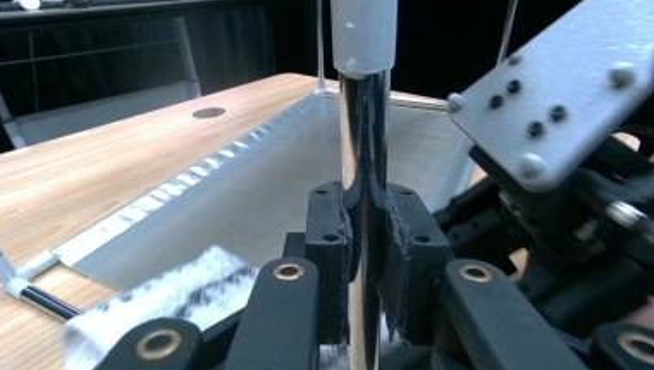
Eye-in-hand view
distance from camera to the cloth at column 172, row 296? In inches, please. 9.2 in
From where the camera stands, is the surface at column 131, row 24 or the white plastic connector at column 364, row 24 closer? the white plastic connector at column 364, row 24
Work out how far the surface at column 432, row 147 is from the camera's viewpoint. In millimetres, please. 438 mm
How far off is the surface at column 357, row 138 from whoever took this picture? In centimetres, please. 8.7 cm
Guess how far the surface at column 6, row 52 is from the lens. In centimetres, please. 136.6 cm
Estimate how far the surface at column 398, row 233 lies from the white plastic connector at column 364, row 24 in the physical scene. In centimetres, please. 4.5 cm
